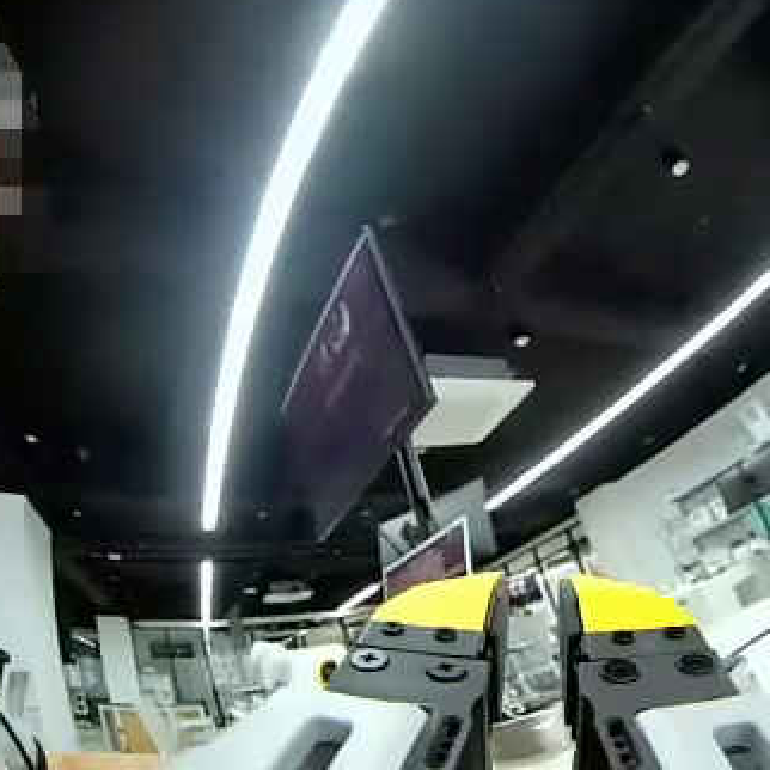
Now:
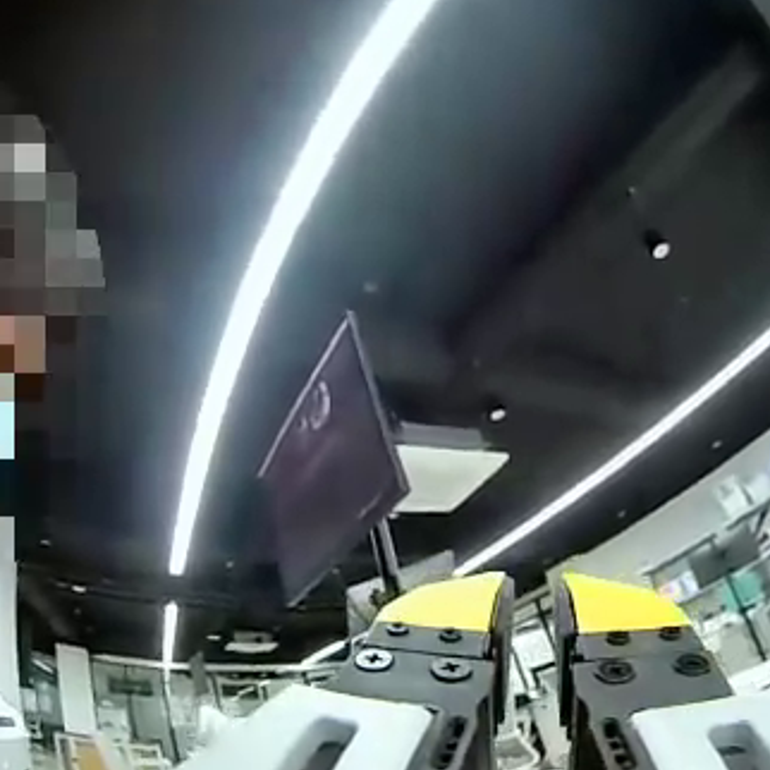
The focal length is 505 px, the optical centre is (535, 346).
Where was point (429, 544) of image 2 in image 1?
[461, 471]
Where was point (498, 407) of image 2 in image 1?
[523, 334]
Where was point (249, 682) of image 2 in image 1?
[288, 633]
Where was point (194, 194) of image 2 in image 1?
[201, 144]
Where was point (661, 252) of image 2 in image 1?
[680, 169]
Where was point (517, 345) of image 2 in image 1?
[538, 270]
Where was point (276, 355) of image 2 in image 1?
[295, 296]
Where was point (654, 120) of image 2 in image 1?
[666, 39]
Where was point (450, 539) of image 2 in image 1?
[481, 467]
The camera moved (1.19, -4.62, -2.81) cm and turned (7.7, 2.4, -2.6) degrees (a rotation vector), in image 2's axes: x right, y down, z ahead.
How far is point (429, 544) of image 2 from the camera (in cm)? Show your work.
In image 1: (461, 471)
Lens distortion: too large to triangulate
Depth by eye ≈ 487.7 cm
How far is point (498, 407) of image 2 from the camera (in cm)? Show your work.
In image 1: (523, 334)
Lens distortion: small
Without the rotation = (523, 334) rotated by (-7.7, -2.4, 2.6) degrees = (501, 401)
Shift in y = 401 − 407 = -6 px, too small to triangulate
Depth by eye ≈ 360.1 cm
